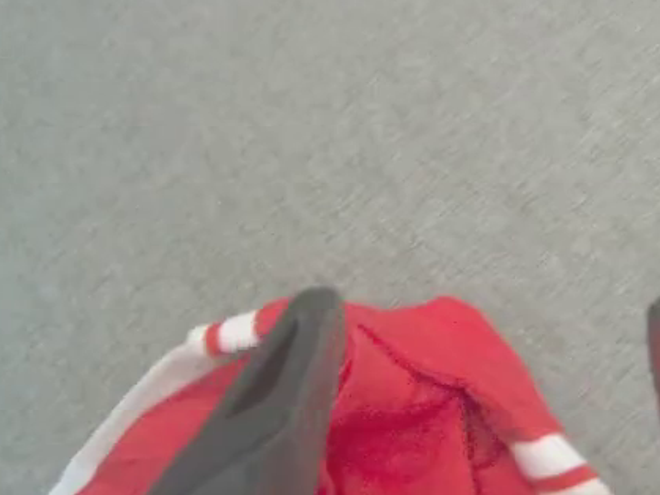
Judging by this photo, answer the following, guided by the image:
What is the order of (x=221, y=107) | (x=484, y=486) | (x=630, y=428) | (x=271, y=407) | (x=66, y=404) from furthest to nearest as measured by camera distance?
(x=221, y=107) > (x=66, y=404) > (x=630, y=428) > (x=484, y=486) > (x=271, y=407)

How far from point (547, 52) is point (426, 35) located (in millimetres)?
43

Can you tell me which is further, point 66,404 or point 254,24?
point 254,24

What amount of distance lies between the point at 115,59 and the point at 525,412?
0.210 m

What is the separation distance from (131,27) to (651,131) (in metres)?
0.194

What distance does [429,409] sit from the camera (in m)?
0.164

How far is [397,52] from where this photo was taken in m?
0.268

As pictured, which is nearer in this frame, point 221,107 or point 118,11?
point 221,107

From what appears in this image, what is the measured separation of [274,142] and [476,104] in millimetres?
67

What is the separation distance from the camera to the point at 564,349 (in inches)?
7.91

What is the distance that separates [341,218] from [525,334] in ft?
0.222

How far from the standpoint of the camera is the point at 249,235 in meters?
0.245

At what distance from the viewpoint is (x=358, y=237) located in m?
0.234

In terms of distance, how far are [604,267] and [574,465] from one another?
0.073 metres

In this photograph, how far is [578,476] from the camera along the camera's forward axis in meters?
0.154

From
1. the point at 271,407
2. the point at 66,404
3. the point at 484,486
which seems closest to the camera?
the point at 271,407

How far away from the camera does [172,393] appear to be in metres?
0.193

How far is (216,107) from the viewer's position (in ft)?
0.897

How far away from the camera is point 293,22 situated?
286mm

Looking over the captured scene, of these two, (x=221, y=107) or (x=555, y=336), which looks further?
(x=221, y=107)

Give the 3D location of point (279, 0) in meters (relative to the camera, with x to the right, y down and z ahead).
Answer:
(-0.018, -0.091, 0.294)

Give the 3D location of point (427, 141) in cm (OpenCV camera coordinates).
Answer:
(3.1, -3.4, 24.5)

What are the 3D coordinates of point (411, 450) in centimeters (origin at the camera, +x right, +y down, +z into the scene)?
(1.7, 4.3, 16.3)
